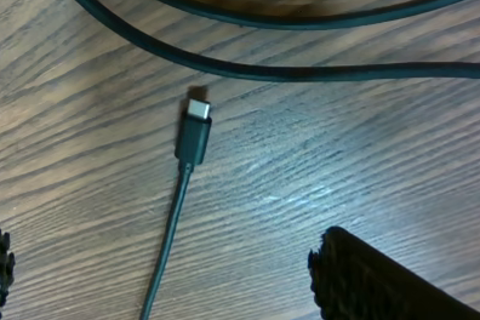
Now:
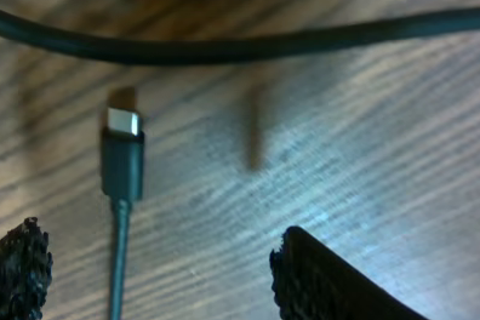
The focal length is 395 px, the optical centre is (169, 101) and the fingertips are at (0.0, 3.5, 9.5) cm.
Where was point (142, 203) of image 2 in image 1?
[199, 167]
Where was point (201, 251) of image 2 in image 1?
[235, 207]
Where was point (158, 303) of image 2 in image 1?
[197, 244]
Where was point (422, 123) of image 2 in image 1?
[405, 131]
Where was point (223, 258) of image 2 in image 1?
[250, 215]
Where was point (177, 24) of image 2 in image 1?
[244, 47]
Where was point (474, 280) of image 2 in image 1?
[434, 251]
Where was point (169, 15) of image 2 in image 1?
[239, 40]
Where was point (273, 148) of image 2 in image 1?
[298, 138]
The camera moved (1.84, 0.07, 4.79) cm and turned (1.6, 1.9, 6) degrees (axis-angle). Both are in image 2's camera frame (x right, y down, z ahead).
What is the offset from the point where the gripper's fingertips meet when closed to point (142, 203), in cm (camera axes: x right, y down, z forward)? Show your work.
In image 1: (199, 167)
Lens distortion: small
Corrected for the turn = (199, 167) rotated by (-1.6, -1.9, -6) degrees = (193, 175)
Parallax in x = 193 - 142 = 51 px
Pixels from centre = 193 - 169 = 24 px
Depth = (focal length * move right - pixels from centre * move ahead) / parallax = (395 * 1.84 - 24 * 4.79) / 51 = (726.8 - 114.96) / 51 = 611.84 / 51 = 12.0 cm
Right of the camera = (x - centre x) * depth / focal length = (142 - 169) * 12.0 / 395 = -0.8 cm
Down from the camera = (y - centre y) * depth / focal length = (203 - 101) * 12.0 / 395 = 3.1 cm
From the fingertips = (right, down, depth) - fingertips = (-0.8, 3.1, 12.0) - (0.0, 3.5, 9.5) = (-0.8, -0.4, 2.5) cm
Between the fingers? no
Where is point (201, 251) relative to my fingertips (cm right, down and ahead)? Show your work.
In image 1: (235, 207)
Lens distortion: small
Corrected for the turn = (235, 207) rotated by (-1.6, -1.9, -6) degrees = (233, 211)
Parallax in y = 211 - 251 = -40 px
Pixels from centre = 211 - 101 = 110 px
Depth = (focal length * move down - pixels from centre * move ahead) / parallax = (395 * 0.07 - 110 * 4.79) / (-40) = (27.65 - 526.9) / (-40) = -499.25 / (-40) = 12.5 cm
Right of the camera = (x - centre x) * depth / focal length = (201 - 169) * 12.5 / 395 = 1.0 cm
Down from the camera = (y - centre y) * depth / focal length = (251 - 101) * 12.5 / 395 = 4.7 cm
From the fingertips = (right, down, depth) - fingertips = (1.0, 4.7, 12.5) - (0.0, 3.5, 9.5) = (1.0, 1.2, 3.0) cm
Between the fingers? no
